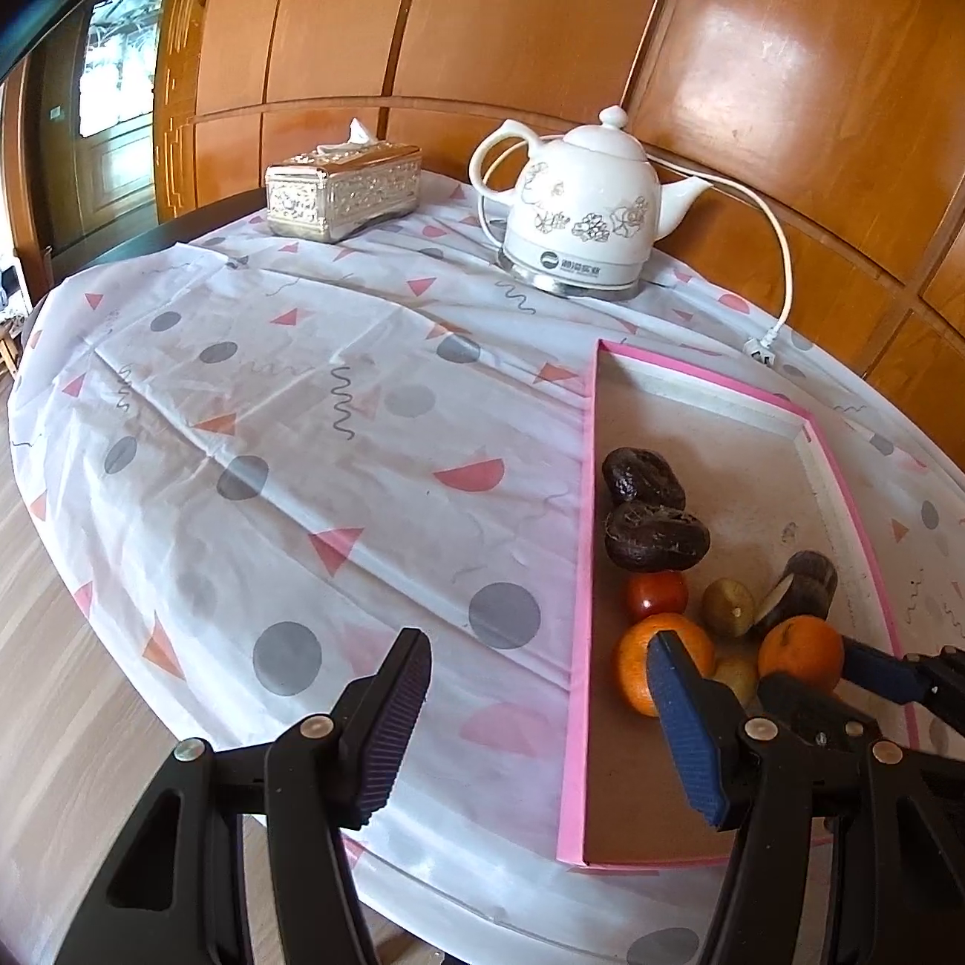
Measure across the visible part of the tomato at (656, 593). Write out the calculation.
Physical size ≈ 2.7 cm
Edges: (625, 599), (687, 588)
Size in the image = √((687 − 625)² + (599 − 588)²) = 63 px
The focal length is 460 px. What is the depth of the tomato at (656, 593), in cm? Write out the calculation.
Depth = focal length × physical size ÷ size in the image = 460 × 2.7 ÷ 63 = 19.7 cm
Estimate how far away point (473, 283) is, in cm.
35.8
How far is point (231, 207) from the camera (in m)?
0.46
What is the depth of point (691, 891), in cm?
12.9
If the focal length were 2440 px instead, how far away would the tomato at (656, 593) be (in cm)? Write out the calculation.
Depth = focal length × physical size ÷ size in the image = 2440 × 2.7 ÷ 63 = 104.6 cm
